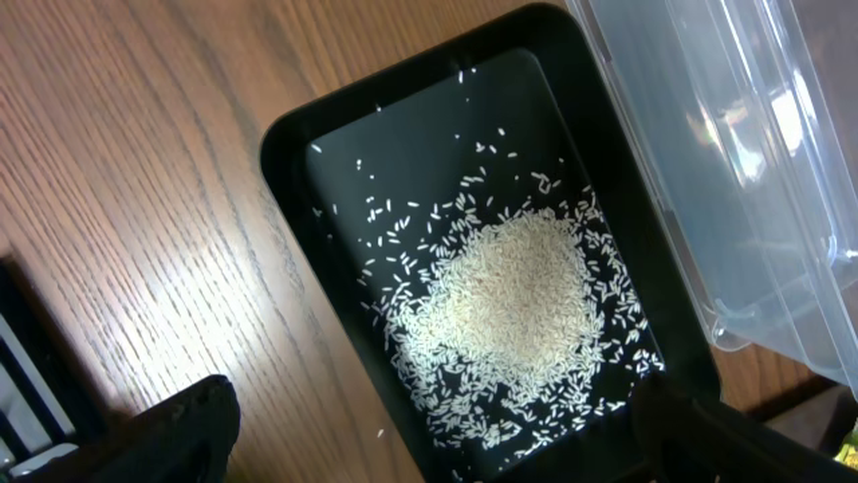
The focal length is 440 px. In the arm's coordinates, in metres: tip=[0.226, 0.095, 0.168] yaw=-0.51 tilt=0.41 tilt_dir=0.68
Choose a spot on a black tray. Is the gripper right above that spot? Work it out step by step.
Black tray: at (546, 102)
Where the gripper would land: (384, 276)
Gap right in the picture: about 0.100 m
Gap up in the picture: about 0.108 m
Picture right, in the arm's axes = (cos(yaw), sin(yaw)) = (cos(-0.51), sin(-0.51)) = (0.873, -0.488)
Picture up, in the arm's axes = (-sin(yaw), cos(yaw)) = (0.488, 0.873)
Move = gap right * picture right + gap up * picture up = 0.100 * (0.873, -0.488) + 0.108 * (0.488, 0.873) = (0.140, 0.045) m
Target = tip + move = (0.226, 0.095) + (0.140, 0.045) = (0.366, 0.140) m
Distance to move = sqrt(0.140^2 + 0.045^2) = 0.147 m
Lined up (within 0.02 m)? 0.147 >= 0.02, so no
